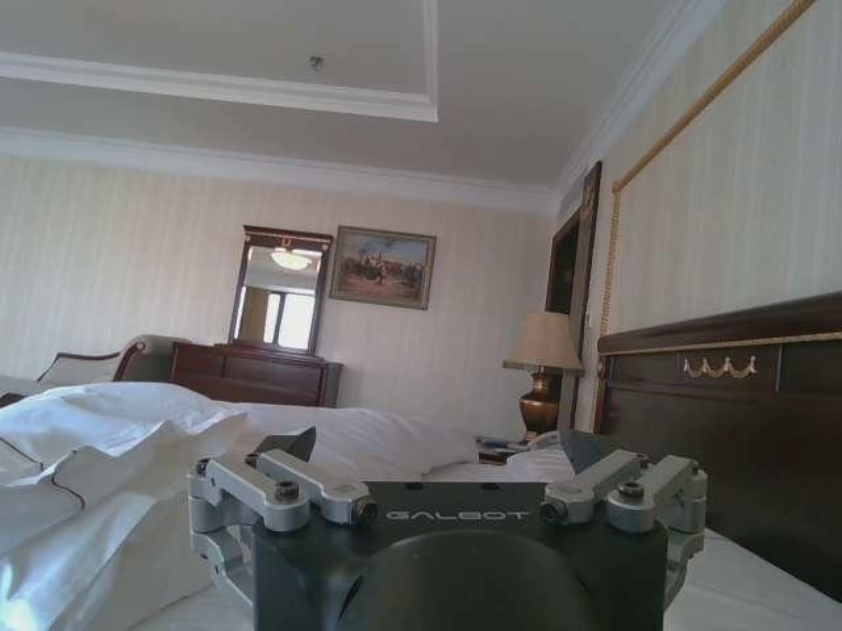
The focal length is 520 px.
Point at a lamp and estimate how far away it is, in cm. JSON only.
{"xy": [545, 351], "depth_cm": 263.5}
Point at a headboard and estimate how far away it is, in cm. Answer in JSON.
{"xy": [734, 393], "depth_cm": 123.9}
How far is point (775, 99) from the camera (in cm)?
131.3
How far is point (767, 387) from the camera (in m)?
1.117
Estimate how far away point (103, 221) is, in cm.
424.8
